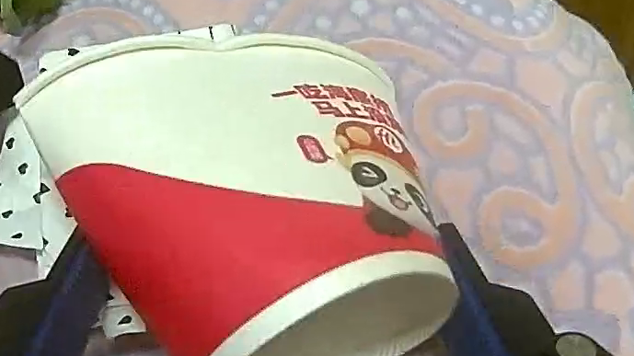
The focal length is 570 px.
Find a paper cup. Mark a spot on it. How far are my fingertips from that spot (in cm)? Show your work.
Where the fingertips would meet: at (275, 253), depth ≈ 12.9 cm
Paper cup: at (244, 186), depth ≈ 9.2 cm
Ahead = object depth - fingertip depth = 9.2 - 12.9 = -3.7 cm
Right of the fingertips ≈ -0.5 cm
Down from the fingertips ≈ -2.2 cm
Distance = √(ahead² + right² + down²) = √((-3.7)² + (-0.5)² + (-2.2)²) = 4.3 cm
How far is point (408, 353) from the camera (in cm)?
11.5
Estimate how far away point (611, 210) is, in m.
0.12
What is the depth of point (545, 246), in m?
0.12
